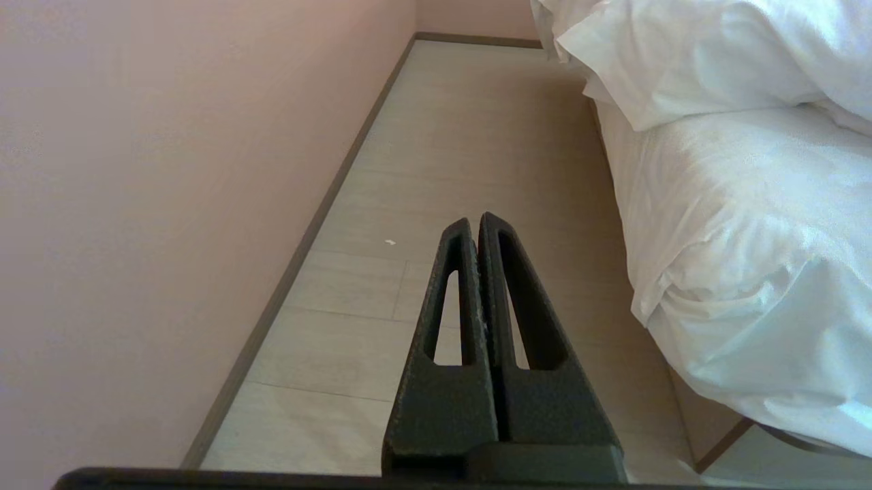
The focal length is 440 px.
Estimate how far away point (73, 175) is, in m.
0.461
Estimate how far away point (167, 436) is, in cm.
67.3
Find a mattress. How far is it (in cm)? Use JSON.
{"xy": [743, 184], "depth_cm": 46.6}
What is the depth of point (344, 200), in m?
1.263
